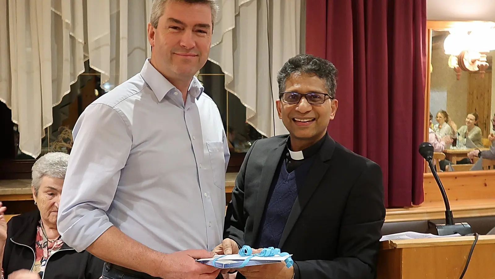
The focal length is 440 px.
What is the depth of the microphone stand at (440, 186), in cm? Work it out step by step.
Edge pixels: (431, 159), (451, 225)
Real span across the line of sight ≈ 25.9 cm
Apparent span = √((451 - 431)² + (225 - 159)²) = 69 px
Depth = focal length · real span / apparent span = 440 · 25.9 / 69 = 165.2 cm
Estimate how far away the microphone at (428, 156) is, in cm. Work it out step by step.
Edge pixels: (420, 144), (463, 235)
Real span across the line of sight ≈ 37.6 cm
Apparent span = √((463 - 420)² + (235 - 144)²) = 101 px
Depth = focal length · real span / apparent span = 440 · 37.6 / 101 = 163.8 cm
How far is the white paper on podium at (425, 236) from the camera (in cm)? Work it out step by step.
Edge pixels: (381, 238), (459, 233)
Real span across the line of sight ≈ 30.4 cm
Apparent span = √((459 - 381)² + (238 - 233)²) = 78 px
Depth = focal length · real span / apparent span = 440 · 30.4 / 78 = 171.5 cm
